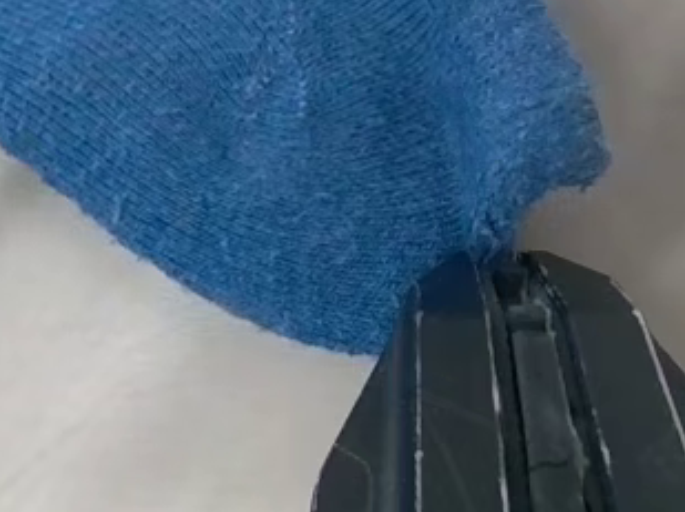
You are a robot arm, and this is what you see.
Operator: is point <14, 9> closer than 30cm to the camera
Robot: Yes.
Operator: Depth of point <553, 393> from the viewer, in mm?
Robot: 68mm.
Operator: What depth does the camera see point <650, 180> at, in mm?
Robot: 99mm.
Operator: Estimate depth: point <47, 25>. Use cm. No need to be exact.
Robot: 11cm.
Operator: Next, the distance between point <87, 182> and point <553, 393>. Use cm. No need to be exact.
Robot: 6cm.
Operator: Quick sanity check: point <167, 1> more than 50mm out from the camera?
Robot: Yes.
